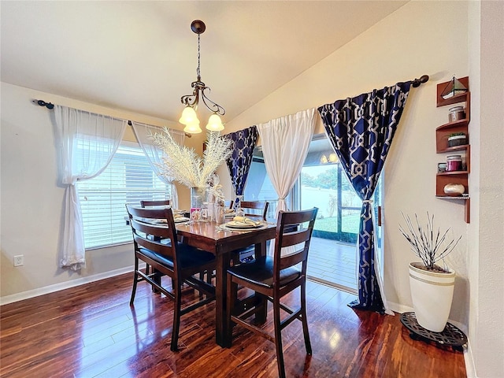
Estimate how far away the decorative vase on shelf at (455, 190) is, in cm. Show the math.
Edge pixels: (443, 189), (465, 190)
True span ~ 17.5 cm
Span in the image = sqrt((465 - 443)**2 + (190 - 189)**2) = 22 px
Focal length ~ 220 px
Depth = focal length * true span / span in the image = 220 * 17.5 / 22 = 175.0 cm
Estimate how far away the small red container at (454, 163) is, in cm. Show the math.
Edge pixels: (454, 155), (454, 171)
True span ~ 13.3 cm
Span in the image = 171 - 155 = 16 px
Depth = focal length * true span / span in the image = 220 * 13.3 / 16 = 182.9 cm
